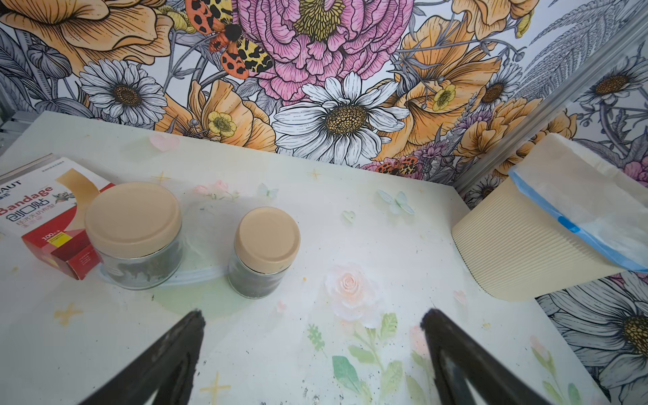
[request] Please estimate how far the lid @ 133,221 lies ahead of the gripper tips along its pointing axis. [centimeters] Format: JSON
[reply] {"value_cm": 13.9}
[request] left or right of the gripper, the lid @ 133,221? Format: JSON
[reply] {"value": "left"}
